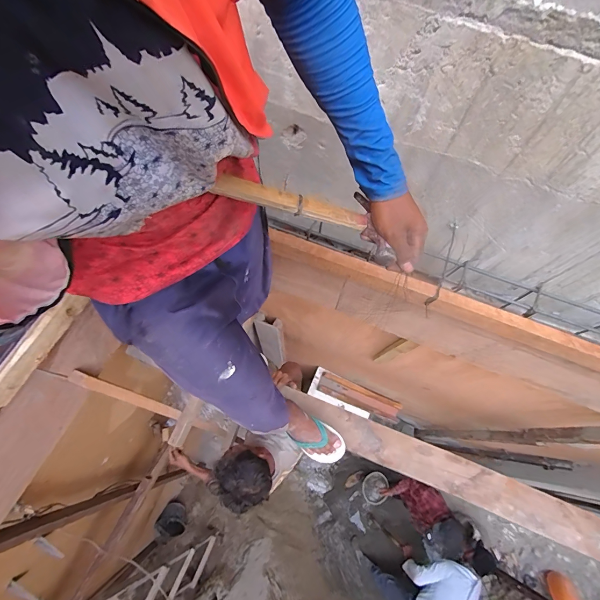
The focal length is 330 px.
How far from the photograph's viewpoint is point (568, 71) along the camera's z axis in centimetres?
45.3

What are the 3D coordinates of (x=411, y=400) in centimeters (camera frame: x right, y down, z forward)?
(81.0, 73.1, 243.5)

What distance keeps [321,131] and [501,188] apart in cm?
36.4

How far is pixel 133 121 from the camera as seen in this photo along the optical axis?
0.23 meters

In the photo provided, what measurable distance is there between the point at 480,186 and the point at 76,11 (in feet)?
2.20

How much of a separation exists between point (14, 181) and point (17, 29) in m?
0.09

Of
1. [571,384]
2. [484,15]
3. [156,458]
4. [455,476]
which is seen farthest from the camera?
[156,458]

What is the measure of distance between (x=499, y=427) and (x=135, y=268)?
2.25 meters

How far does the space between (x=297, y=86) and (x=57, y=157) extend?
533 mm

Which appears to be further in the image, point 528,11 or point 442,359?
point 442,359

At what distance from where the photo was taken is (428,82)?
52.8 cm

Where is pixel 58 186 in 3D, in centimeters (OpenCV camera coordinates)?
(-16.1, -7.5, 22.2)

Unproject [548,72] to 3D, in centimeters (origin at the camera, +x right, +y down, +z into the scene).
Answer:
(34.4, -31.4, 46.2)

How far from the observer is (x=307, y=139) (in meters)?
0.70

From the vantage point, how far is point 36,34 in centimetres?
15.7

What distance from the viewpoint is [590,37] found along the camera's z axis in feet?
1.40

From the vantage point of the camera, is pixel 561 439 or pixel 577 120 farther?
pixel 561 439

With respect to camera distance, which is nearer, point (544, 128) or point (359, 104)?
point (359, 104)

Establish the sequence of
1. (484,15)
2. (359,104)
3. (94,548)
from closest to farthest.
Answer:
(359,104), (484,15), (94,548)

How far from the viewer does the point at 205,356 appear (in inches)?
20.22

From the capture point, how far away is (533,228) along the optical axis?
2.255 ft

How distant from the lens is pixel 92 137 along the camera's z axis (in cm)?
22.0

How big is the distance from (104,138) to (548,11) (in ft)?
1.79
